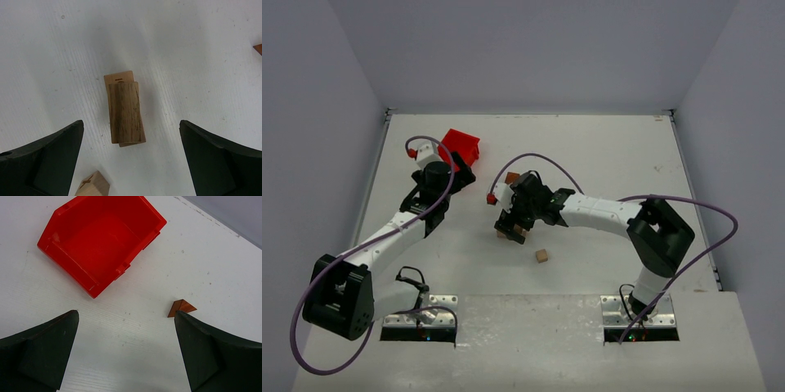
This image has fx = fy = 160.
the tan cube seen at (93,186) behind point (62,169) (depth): 9.3 centimeters
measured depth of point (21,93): 20.8 centimeters
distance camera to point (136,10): 19.8 centimeters
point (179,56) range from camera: 20.7 centimeters
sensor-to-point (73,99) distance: 21.1 centimeters
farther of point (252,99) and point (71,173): point (252,99)
